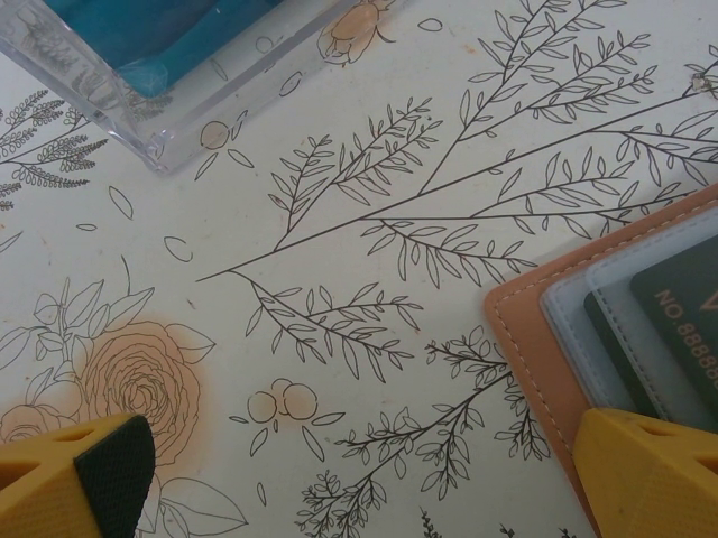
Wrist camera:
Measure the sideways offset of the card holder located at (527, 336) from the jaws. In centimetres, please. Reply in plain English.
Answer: Taken left-right from the claw, the card holder located at (527, 336) is located 3.7 cm right.
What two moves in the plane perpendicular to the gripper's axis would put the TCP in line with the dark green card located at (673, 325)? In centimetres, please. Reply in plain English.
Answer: In the end effector's frame, pointing the fingers straight at the dark green card located at (673, 325) calls for a shift of 6.2 cm right and 2.4 cm up.
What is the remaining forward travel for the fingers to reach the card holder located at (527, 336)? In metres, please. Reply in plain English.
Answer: Only counting the approach direction, the card holder located at (527, 336) is forward of the fingertip plane by 0.015 m.
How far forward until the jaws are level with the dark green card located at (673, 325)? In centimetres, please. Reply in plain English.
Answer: The forward distance from the fingertips along the tool axis to the dark green card located at (673, 325) is 0.5 cm.
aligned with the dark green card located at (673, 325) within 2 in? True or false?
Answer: false
